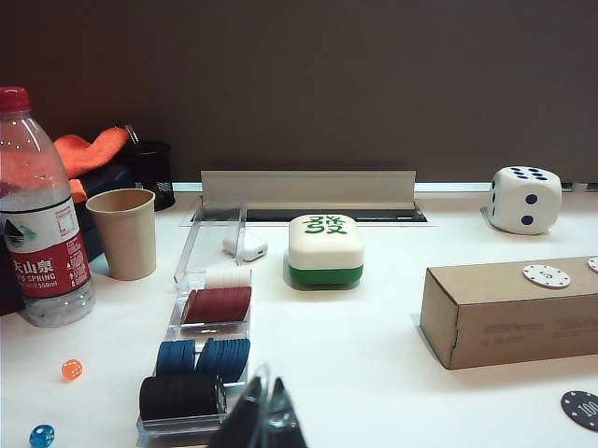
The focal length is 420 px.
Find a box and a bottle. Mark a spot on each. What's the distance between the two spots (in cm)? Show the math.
Box: pixel (487, 316), depth ≈ 35.7 cm
Bottle: pixel (38, 218), depth ≈ 38.3 cm
Gap across the image ≈ 40.1 cm
Depth gap = 38.3 - 35.7 = 2.6 cm
Distance = sqrt(gap across the image^2 + depth gap^2) = sqrt(40.1^2 + 2.6^2) = 40.2 cm
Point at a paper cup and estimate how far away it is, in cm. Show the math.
Pixel: (121, 212)
Edge pixels: (120, 189), (121, 279)
Size in pixels = sqrt((121 - 120)^2 + (279 - 189)^2) = 90 px
Actual size ≈ 10.8 cm
Depth = focal length * actual size / size in pixels = 420 * 10.8 / 90 = 50.4 cm
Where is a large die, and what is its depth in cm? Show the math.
Pixel: (524, 201)
Edge pixels: (524, 166), (524, 233)
Size in pixels = 233 - 166 = 67 px
Actual size ≈ 10.4 cm
Depth = focal length * actual size / size in pixels = 420 * 10.4 / 67 = 65.2 cm
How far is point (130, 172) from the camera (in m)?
0.627
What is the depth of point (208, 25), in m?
0.650
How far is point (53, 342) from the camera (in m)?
0.410
